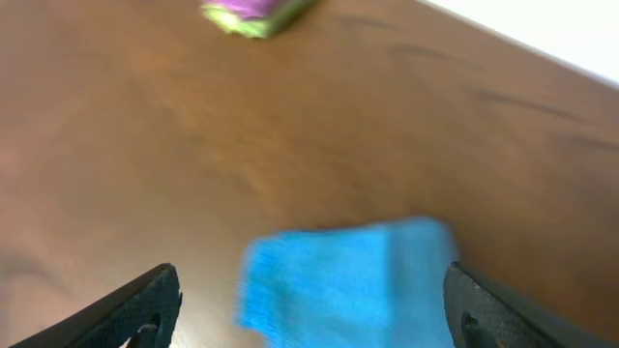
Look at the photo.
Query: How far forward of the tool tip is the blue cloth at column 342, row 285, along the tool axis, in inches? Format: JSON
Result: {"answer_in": 3.8}
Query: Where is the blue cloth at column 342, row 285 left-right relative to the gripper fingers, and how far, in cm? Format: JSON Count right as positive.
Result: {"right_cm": 2.5}
